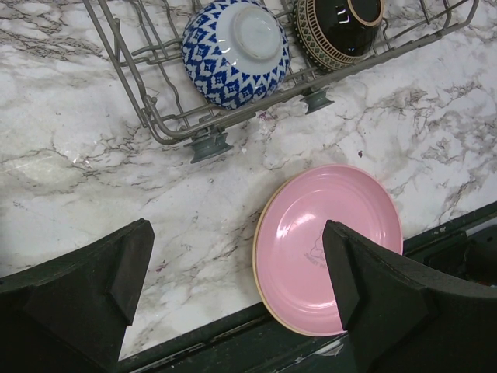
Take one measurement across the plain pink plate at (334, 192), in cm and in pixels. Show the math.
Actual size ≈ 19.7 cm
Edge pixels: (271, 312), (372, 177)
Size in pixels = √((372 − 271)² + (312 − 177)²) = 169 px
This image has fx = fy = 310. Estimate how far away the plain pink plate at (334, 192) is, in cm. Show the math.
Depth = focal length × actual size ÷ size in pixels = 310 × 19.7 ÷ 169 = 36.1 cm
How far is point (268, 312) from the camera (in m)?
0.362
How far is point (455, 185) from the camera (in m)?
0.496
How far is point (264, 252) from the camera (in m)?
0.333
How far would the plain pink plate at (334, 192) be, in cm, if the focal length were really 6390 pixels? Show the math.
Depth = focal length × actual size ÷ size in pixels = 6390 × 19.7 ÷ 169 = 744.9 cm
